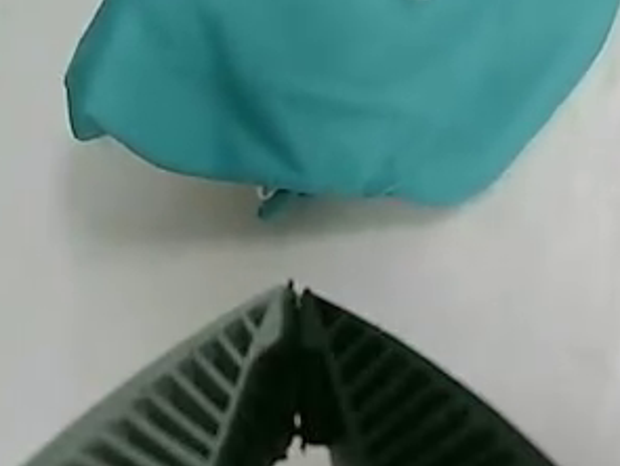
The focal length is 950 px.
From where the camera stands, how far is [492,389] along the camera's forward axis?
28.8 centimetres

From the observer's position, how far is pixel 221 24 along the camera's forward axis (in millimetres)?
292

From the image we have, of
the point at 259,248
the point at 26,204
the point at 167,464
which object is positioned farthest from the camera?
the point at 26,204

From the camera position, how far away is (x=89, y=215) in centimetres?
38.9

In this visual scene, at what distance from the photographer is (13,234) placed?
0.408 meters

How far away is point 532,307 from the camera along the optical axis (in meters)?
0.287

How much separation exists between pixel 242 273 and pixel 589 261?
0.408ft

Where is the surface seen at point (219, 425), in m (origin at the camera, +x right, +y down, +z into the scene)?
(-0.009, 0.020, 0.103)

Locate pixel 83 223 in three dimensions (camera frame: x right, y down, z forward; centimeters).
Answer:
(-9.1, -0.4, 38.9)

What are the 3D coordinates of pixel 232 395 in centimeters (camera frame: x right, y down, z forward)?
(-0.9, 1.8, 10.8)

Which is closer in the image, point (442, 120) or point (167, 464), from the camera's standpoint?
point (167, 464)

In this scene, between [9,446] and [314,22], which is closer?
[314,22]

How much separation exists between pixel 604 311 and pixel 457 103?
0.249 ft

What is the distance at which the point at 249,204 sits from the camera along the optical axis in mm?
349

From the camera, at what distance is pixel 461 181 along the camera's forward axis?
0.297 m

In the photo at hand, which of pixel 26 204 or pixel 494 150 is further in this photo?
pixel 26 204

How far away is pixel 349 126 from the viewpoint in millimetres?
294

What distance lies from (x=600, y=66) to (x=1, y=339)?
0.259 meters

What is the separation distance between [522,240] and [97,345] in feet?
0.560

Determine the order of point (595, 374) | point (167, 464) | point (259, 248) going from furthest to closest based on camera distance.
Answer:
1. point (259, 248)
2. point (595, 374)
3. point (167, 464)

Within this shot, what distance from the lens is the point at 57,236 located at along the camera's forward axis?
395 millimetres

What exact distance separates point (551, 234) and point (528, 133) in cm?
3.2
